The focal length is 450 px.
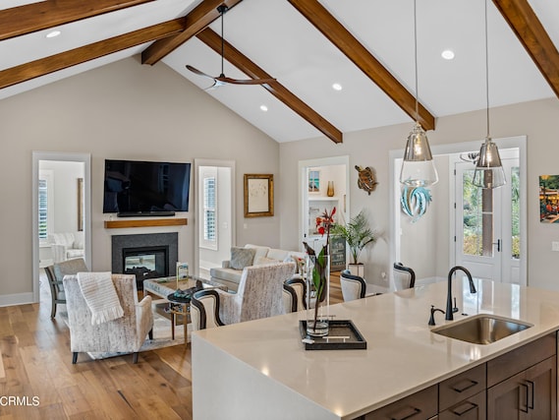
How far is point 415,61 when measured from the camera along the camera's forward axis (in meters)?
5.62

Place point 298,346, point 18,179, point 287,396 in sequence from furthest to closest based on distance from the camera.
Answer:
point 18,179
point 298,346
point 287,396

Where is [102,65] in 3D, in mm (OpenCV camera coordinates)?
(-2945, -2404, 7339)

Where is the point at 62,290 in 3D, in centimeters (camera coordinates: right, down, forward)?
(-288, 107, 583)

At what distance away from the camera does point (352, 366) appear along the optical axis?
1.87 m

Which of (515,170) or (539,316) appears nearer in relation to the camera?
(539,316)

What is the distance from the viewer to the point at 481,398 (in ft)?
6.67

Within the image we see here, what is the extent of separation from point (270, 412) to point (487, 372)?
1.04 m

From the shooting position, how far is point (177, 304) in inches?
211

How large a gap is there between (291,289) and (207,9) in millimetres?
3669

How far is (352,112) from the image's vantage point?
7.44 metres

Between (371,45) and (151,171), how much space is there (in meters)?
4.25

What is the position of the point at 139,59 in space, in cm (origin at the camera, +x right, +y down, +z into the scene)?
(-246, -263, 773)

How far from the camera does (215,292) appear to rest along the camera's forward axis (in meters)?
3.83

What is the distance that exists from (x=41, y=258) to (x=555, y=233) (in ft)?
31.4

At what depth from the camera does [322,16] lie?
527cm

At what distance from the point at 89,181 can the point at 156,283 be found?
2490 mm

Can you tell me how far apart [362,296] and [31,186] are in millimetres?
5563

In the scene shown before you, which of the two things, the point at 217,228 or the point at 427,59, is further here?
the point at 217,228

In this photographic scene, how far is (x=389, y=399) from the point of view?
1.59 m

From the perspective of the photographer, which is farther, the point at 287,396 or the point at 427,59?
the point at 427,59

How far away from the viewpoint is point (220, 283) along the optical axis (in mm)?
7160

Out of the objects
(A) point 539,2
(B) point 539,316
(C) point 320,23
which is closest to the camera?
(B) point 539,316
